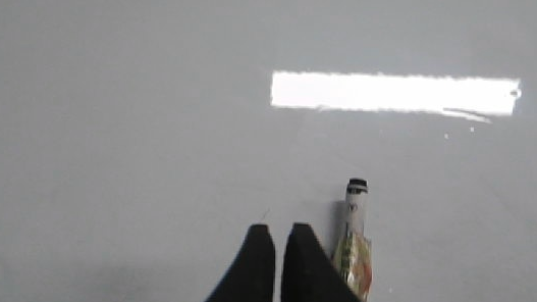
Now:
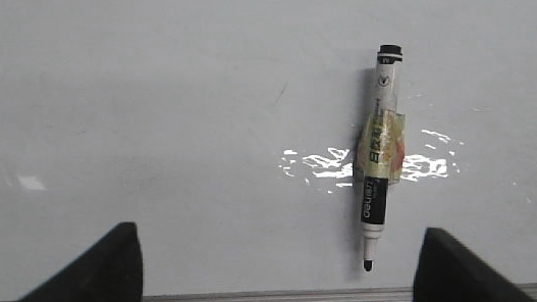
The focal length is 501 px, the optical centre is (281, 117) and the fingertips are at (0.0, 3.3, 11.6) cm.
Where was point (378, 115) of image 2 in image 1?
[348, 237]
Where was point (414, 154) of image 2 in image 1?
[380, 279]
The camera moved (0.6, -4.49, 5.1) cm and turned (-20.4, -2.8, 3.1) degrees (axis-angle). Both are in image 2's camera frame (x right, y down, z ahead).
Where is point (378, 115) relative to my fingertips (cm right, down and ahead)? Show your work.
In image 1: (348, 237)
Lens distortion: small
Corrected for the turn = (348, 237) rotated by (20.4, 2.8, -3.1) degrees = (373, 52)
Disparity in y = 52 - 115 = -63 px
Pixels from centre = 52 - 117 = -65 px
Depth = (focal length × move down - pixels from centre × move ahead) / disparity = (501 × (-4.49) - (-65) × 5.1) / (-63) = (-2249.49 - (-331.5)) / (-63) = -1917.99 / (-63) = 30.4 cm
Right of the camera = (x - centre x) × depth / focal length = (378 - 281) × 30.4 / 501 = 5.9 cm
Down from the camera = (y - centre y) × depth / focal length = (115 - 117) × 30.4 / 501 = -0.1 cm
Offset = (right, down, depth) - fingertips = (5.9, -0.1, 30.4) - (0.0, 3.3, 11.6) = (5.9, -3.4, 18.8) cm
Between the fingers? no
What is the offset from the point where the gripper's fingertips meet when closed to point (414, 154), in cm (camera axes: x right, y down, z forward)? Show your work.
In image 1: (380, 279)
Lens distortion: small
Corrected for the turn = (380, 279) rotated by (20.4, 2.8, -3.1) degrees = (404, 90)
Disparity in y = 90 - 154 = -64 px
Pixels from centre = 90 - 117 = -27 px
Depth = (focal length × move down - pixels from centre × move ahead) / disparity = (501 × (-4.49) - (-27) × 5.1) / (-64) = (-2249.49 - (-137.7)) / (-64) = -2111.79 / (-64) = 33.0 cm
Right of the camera = (x - centre x) × depth / focal length = (414 - 281) × 33.0 / 501 = 8.8 cm
Down from the camera = (y - centre y) × depth / focal length = (154 - 117) × 33.0 / 501 = 2.4 cm
Offset = (right, down, depth) - fingertips = (8.8, 2.4, 33.0) - (0.0, 3.3, 11.6) = (8.8, -0.9, 21.4) cm
Between the fingers? no
